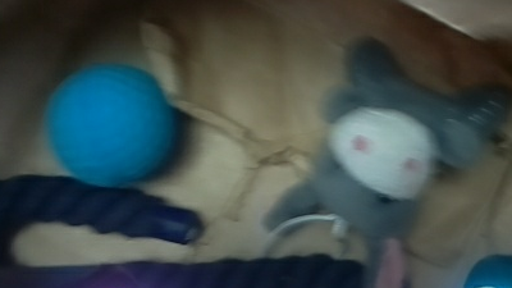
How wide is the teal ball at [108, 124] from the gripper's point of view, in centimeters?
4

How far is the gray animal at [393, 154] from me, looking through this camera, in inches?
5

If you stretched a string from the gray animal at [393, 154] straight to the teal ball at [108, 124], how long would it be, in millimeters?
88

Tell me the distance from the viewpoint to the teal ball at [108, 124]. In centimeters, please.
13

